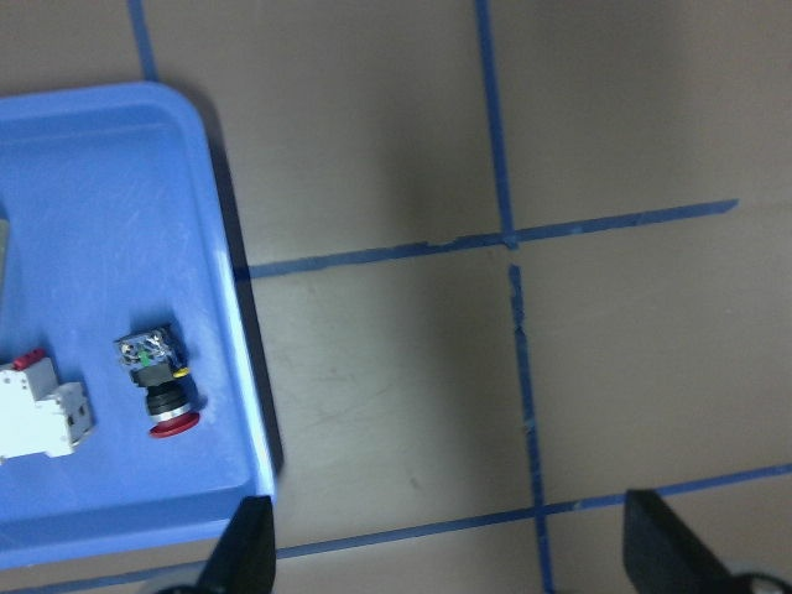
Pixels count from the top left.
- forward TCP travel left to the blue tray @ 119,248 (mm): 248
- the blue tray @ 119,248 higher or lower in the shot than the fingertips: higher
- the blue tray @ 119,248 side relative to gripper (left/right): left
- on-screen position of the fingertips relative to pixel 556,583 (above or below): above
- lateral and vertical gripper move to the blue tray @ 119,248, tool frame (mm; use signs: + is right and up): -208, 67
